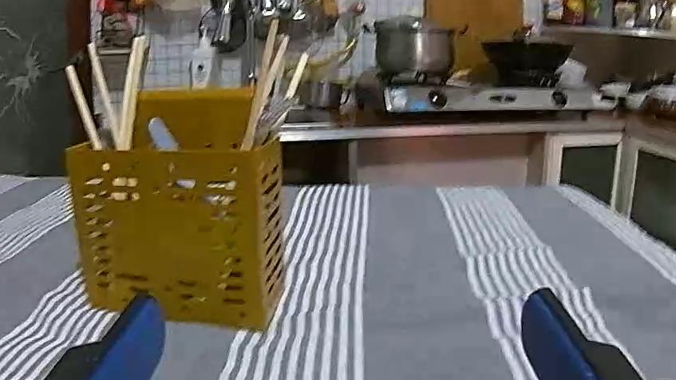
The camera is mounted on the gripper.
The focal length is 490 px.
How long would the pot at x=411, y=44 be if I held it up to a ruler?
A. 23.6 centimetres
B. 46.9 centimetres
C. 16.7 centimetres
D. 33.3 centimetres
A
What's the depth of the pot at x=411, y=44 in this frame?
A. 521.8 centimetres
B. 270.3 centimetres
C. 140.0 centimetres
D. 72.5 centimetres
C
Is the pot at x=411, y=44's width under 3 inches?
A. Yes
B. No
B
